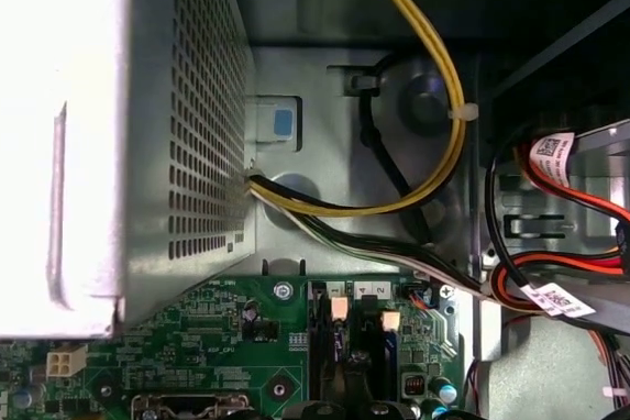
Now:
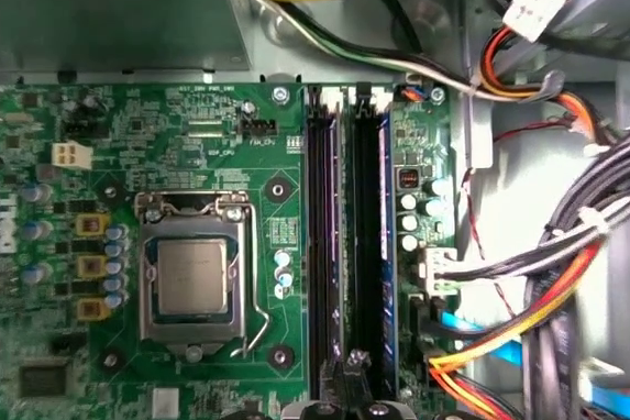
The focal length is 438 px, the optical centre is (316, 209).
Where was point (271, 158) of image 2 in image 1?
[272, 356]
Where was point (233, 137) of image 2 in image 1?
[234, 334]
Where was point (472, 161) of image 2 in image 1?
[479, 355]
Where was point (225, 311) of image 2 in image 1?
out of view
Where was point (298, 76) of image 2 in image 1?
[302, 261]
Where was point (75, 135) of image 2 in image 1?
hidden
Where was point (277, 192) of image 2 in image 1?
[279, 392]
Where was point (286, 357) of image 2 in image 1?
out of view
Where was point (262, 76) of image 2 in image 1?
[264, 262]
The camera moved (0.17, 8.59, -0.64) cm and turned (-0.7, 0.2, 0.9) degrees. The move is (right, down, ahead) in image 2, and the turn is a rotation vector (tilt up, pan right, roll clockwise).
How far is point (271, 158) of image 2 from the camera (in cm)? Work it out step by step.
In image 1: (272, 356)
Lens distortion: small
Corrected for the turn = (272, 356) rotated by (0.7, -0.2, -0.9) degrees = (273, 351)
Parallax in y = 351 - 158 = 193 px
Pixels from centre = 351 - 209 = 142 px
Depth = (focal length · move down - pixels from centre · move ahead) / parallax = (438 · 8.59 - 142 · (-0.64)) / 193 = (3762.42 - (-90.88)) / 193 = 3853.3 / 193 = 20.0 cm
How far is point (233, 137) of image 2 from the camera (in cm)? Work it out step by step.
In image 1: (234, 334)
Lens distortion: small
Corrected for the turn = (234, 334) rotated by (0.7, -0.2, -0.9) degrees = (235, 330)
Parallax in y = 330 - 137 = 193 px
Pixels from centre = 330 - 209 = 121 px
Depth = (focal length · move down - pixels from centre · move ahead) / parallax = (438 · 8.59 - 121 · (-0.64)) / 193 = (3762.42 - (-77.44)) / 193 = 3839.86 / 193 = 19.9 cm
